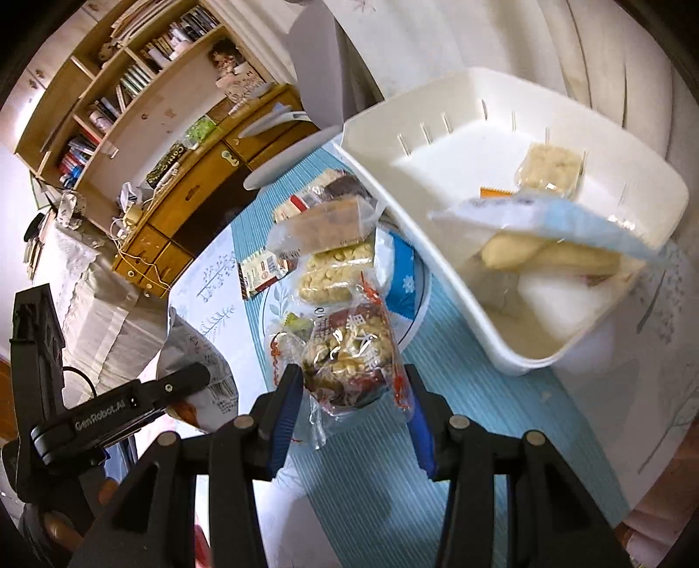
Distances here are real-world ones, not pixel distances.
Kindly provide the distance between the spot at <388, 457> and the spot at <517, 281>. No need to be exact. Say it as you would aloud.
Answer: eighteen centimetres
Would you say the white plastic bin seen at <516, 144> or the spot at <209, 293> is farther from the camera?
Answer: the spot at <209, 293>
